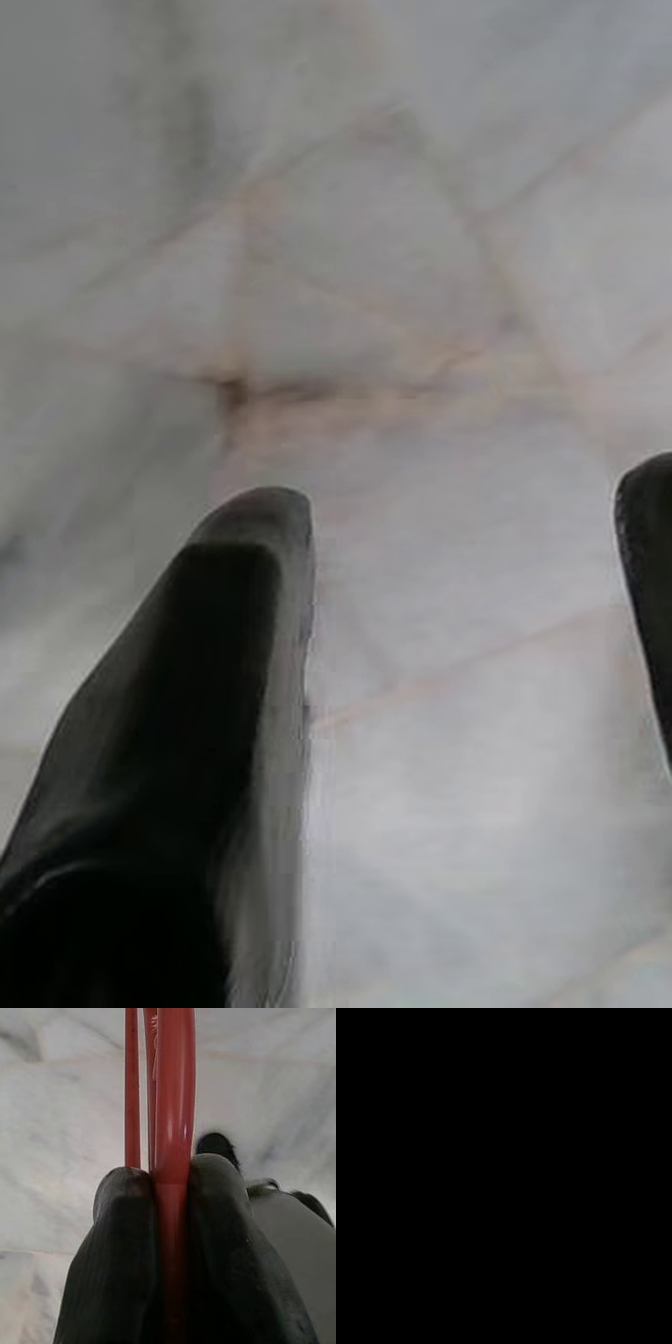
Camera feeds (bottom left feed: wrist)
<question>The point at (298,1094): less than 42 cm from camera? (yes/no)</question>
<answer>No</answer>
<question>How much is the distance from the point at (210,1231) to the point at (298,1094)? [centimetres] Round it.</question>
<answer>60</answer>
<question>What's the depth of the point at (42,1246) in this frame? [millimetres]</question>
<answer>693</answer>
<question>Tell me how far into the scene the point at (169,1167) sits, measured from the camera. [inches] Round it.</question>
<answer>3</answer>
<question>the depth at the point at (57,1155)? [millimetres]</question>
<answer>654</answer>
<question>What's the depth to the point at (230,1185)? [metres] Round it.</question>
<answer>0.08</answer>
